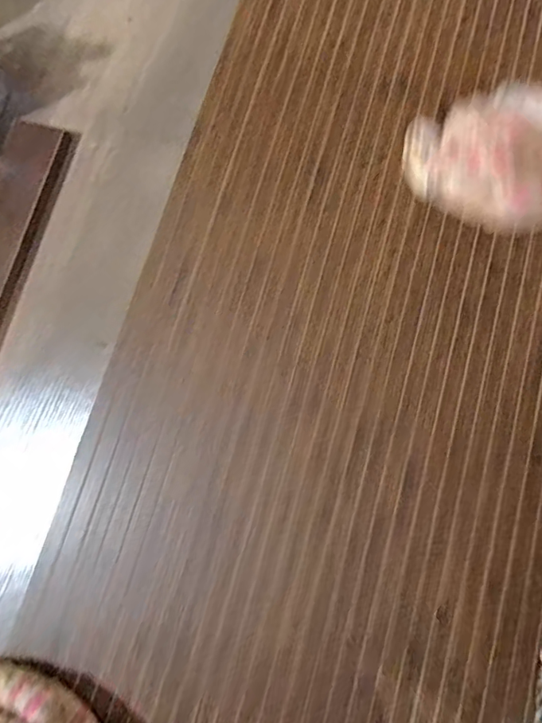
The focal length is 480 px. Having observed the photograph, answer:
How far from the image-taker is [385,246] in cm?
40.6

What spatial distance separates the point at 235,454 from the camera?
418mm

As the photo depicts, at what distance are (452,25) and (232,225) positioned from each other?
0.292 m

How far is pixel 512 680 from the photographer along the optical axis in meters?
0.371

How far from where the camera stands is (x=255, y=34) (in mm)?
440

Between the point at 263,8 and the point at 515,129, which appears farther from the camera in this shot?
the point at 263,8

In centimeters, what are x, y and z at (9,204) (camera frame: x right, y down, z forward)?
(-26.8, -17.1, 52.4)

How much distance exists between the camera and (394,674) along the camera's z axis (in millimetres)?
386

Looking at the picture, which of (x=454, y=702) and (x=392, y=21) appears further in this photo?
(x=392, y=21)

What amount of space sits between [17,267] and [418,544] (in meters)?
0.460

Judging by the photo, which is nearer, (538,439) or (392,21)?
(538,439)

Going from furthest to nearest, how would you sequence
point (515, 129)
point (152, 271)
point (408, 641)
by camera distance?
point (152, 271) > point (408, 641) > point (515, 129)

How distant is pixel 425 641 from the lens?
0.382 meters

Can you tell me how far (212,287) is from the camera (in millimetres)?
431

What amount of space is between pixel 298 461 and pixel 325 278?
15.6 centimetres

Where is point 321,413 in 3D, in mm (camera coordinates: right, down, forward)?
(46, 39, 410)

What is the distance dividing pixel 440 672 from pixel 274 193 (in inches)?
16.00

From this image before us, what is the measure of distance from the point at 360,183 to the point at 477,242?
11.8cm

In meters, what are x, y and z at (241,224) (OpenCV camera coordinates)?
(-0.023, -0.128, 0.427)

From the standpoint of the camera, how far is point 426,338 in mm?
398

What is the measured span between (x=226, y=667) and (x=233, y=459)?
150 millimetres

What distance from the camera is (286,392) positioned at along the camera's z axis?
414 mm

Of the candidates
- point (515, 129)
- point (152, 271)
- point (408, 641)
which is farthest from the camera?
point (152, 271)
